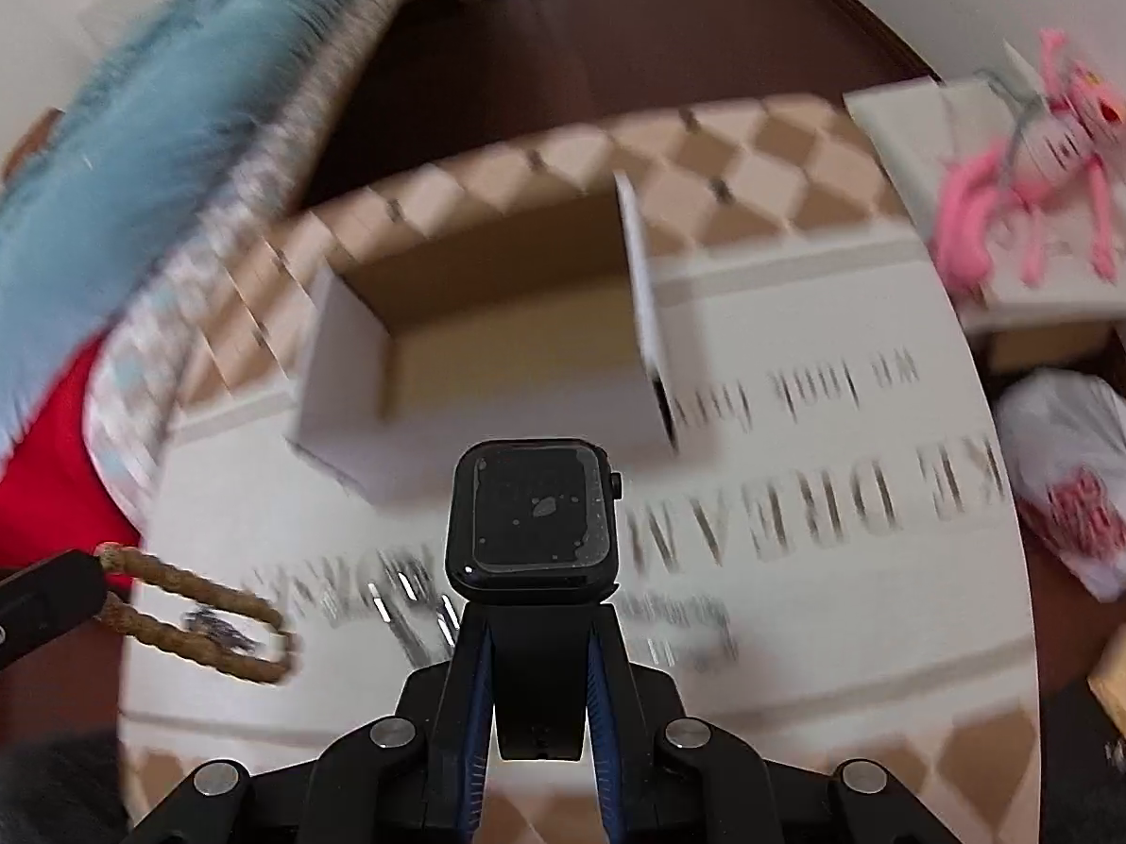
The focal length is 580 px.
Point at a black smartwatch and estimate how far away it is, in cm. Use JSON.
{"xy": [534, 505], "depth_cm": 11.9}
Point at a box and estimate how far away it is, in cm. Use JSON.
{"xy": [513, 326], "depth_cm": 33.9}
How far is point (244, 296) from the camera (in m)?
0.465
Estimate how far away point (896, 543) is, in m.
0.227
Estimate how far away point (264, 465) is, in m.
0.371
